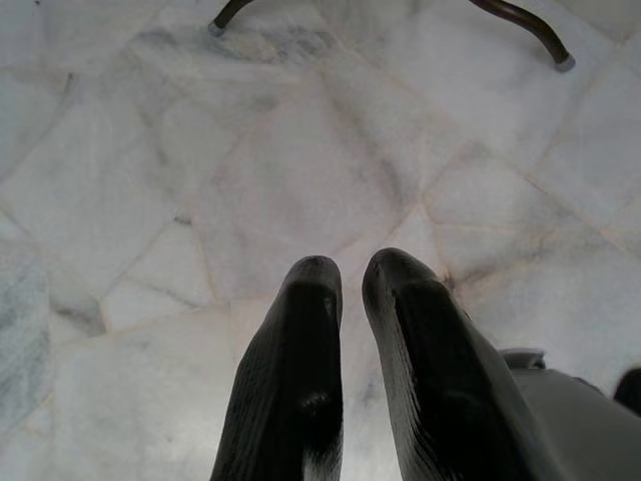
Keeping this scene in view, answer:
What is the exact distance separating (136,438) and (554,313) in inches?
27.57

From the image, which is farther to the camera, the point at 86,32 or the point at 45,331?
the point at 86,32

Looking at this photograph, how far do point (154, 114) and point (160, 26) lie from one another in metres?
0.198

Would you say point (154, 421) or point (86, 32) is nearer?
point (154, 421)

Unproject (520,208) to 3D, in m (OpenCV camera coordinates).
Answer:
(0.320, -0.048, 0.670)

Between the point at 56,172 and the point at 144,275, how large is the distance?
11.57 inches

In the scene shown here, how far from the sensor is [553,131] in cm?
69.0

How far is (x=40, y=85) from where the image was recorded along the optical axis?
0.838 meters

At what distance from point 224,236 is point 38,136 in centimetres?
46.6

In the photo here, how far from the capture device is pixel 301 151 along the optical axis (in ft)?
2.355

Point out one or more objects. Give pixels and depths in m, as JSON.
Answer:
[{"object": "floor", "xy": [251, 150], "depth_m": 0.728}]

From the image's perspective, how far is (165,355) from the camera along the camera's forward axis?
2.235 ft

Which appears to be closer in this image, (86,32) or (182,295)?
(182,295)

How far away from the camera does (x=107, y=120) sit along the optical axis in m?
0.799

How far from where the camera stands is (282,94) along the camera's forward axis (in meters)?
0.741

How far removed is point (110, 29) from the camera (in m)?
0.840

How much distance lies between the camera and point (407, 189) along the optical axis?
27.13 inches

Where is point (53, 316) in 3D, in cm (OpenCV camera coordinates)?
(-47.9, 13.7, 71.4)
